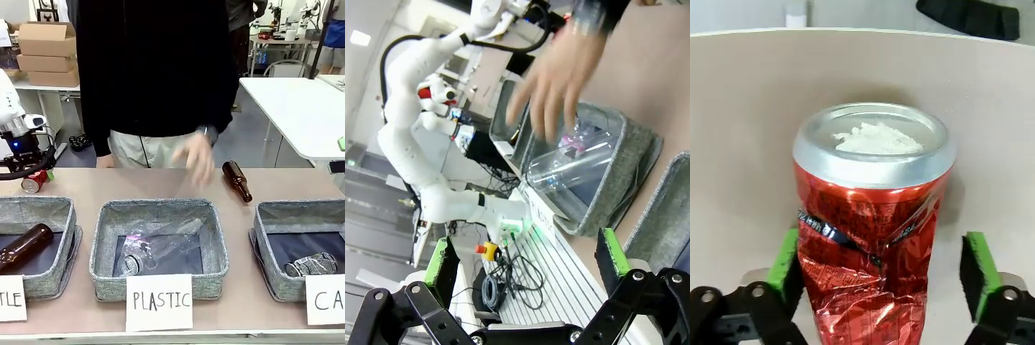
hey which is further back, the dented red can at (869, 239) or the spot at (851, 88)
(A) the dented red can at (869, 239)
(B) the spot at (851, 88)
Answer: B
Which is nearer in depth, the spot at (954, 250) or the spot at (729, 129)?
(A) the spot at (954, 250)
(B) the spot at (729, 129)
Answer: B
What is the depth value of the spot at (1022, 322)?
(A) 9.1 cm
(B) 35.0 cm
(C) 17.8 cm
Answer: A
Find the distance between the spot at (962, 317) and the camera.
(A) 20.7 cm
(B) 13.1 cm
(C) 8.3 cm
Answer: A
Please verify whether the lens is less than 8 cm from the spot at (865, 314).
(A) No
(B) Yes
Answer: A
How far from the camera would you say the spot at (971, 134) is?
(A) 5.8 cm
(B) 9.0 cm
(C) 13.8 cm
Answer: C
Let me check the distance from the spot at (962, 317) to the dented red can at (869, 239).
(A) 61.6 cm
(B) 30.3 cm
(C) 14.9 cm
Answer: C
